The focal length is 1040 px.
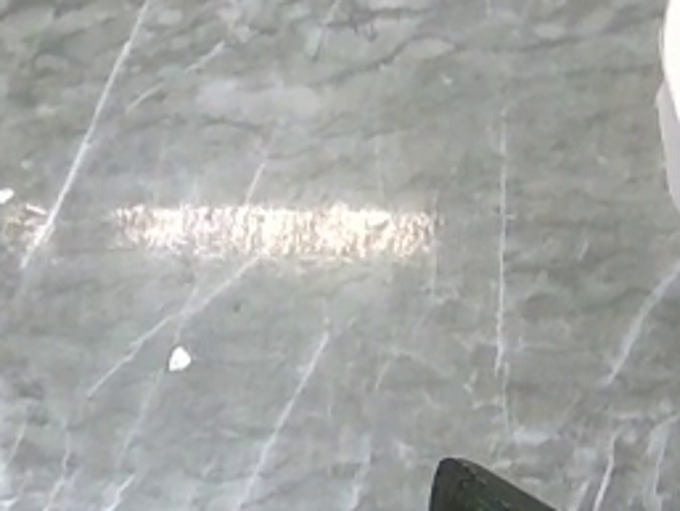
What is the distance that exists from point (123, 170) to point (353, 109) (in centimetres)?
9.4

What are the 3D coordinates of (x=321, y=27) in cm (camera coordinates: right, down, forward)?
(-0.8, -8.2, 39.3)

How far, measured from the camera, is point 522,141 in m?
0.366

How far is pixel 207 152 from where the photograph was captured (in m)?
0.398

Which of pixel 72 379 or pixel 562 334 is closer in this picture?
pixel 562 334

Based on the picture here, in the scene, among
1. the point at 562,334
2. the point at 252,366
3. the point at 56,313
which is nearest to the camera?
the point at 562,334

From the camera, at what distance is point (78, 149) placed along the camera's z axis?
16.31 inches

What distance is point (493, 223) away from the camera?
36.5cm

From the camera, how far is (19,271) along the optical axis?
1.359 feet

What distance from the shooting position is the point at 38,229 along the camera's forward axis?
41.4 centimetres

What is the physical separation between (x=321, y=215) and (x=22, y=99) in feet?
0.465

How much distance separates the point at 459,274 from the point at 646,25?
0.322ft

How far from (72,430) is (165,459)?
0.138 feet

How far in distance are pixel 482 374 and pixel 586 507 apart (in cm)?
5.3

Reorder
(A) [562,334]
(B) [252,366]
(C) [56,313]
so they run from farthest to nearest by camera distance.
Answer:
(C) [56,313] → (B) [252,366] → (A) [562,334]

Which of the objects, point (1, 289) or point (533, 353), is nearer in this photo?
point (533, 353)

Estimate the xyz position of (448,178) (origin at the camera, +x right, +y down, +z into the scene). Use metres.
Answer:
(0.036, -0.026, 0.371)

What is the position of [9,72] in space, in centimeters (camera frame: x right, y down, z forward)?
(-13.9, -7.7, 43.0)

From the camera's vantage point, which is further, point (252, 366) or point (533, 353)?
point (252, 366)

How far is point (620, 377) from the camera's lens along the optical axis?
34.6 cm

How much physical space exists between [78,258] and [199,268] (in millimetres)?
53

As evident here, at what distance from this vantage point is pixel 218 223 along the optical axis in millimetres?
393

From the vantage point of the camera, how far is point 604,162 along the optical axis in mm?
358
